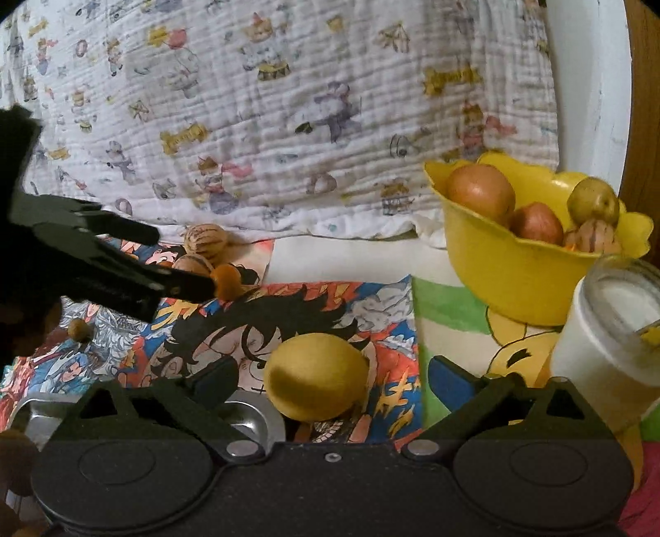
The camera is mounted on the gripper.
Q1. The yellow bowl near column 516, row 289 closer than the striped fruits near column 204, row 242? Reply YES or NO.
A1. YES.

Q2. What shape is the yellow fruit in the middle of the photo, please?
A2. Oval

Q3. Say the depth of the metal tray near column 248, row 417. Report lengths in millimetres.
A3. 185 millimetres.

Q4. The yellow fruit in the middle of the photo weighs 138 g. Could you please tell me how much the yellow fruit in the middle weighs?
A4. 138 g

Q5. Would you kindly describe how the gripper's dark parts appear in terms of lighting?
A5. They are in deep shadow and look almost black.

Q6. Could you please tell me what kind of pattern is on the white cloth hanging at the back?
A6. Small cartoon animal figures

